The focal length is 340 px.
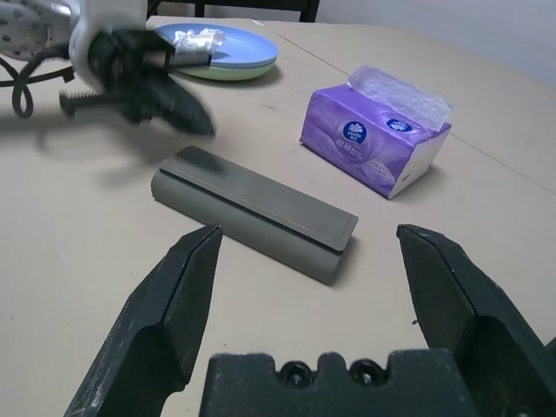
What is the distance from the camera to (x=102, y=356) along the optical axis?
0.227 ft

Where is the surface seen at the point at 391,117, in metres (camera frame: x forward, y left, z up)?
(0.324, -0.112, 0.087)

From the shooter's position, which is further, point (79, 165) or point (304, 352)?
point (79, 165)

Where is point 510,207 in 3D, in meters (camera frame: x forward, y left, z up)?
(0.365, -0.255, 0.003)

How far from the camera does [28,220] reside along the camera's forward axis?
230 millimetres

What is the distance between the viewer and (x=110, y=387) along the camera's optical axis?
6.3 centimetres

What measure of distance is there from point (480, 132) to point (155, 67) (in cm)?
48.5

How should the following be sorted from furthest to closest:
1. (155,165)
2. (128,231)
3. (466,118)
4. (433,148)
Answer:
(466,118), (433,148), (155,165), (128,231)

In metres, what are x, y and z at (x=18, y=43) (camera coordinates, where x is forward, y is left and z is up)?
(0.279, 0.207, 0.136)

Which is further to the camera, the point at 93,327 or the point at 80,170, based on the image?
the point at 80,170

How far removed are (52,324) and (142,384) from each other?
0.457ft

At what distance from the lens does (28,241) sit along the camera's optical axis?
21.6 cm

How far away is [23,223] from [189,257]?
0.629 ft

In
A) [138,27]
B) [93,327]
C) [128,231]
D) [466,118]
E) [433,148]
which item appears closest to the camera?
[93,327]

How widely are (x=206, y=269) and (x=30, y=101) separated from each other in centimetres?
30.7

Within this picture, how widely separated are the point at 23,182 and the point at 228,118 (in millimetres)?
218

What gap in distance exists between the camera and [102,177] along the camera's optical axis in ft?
0.914

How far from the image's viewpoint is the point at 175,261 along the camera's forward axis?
0.096m

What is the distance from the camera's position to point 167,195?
0.861 ft

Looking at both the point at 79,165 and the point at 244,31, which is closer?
the point at 79,165

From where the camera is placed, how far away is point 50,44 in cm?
28.5

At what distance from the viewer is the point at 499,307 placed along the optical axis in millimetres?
78

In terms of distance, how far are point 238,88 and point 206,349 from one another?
387 millimetres
